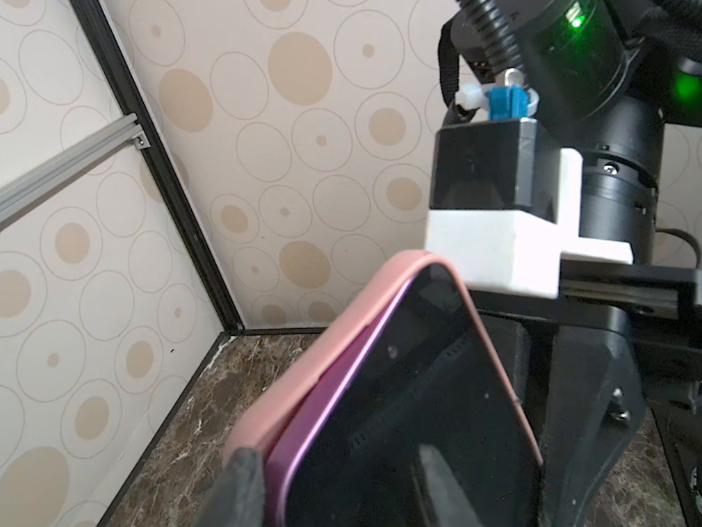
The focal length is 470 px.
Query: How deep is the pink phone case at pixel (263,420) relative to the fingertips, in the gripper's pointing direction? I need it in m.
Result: roughly 0.006 meters
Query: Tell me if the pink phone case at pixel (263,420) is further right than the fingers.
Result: no
